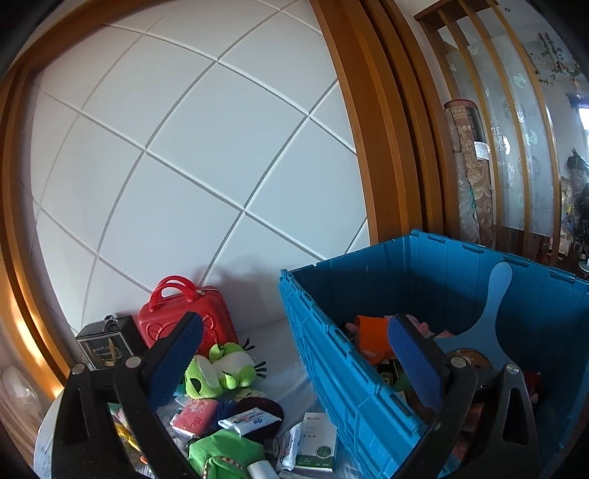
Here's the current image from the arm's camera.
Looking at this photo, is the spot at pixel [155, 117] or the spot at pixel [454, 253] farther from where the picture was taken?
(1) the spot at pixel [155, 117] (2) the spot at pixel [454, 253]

1

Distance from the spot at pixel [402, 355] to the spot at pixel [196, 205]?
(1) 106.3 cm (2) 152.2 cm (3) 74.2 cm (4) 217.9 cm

3

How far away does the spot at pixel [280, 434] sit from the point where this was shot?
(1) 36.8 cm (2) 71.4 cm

1

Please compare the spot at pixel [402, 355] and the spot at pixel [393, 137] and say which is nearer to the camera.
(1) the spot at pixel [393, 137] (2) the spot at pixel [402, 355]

2

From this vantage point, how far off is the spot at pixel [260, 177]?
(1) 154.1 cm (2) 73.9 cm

2

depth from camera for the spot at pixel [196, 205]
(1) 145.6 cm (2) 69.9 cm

2

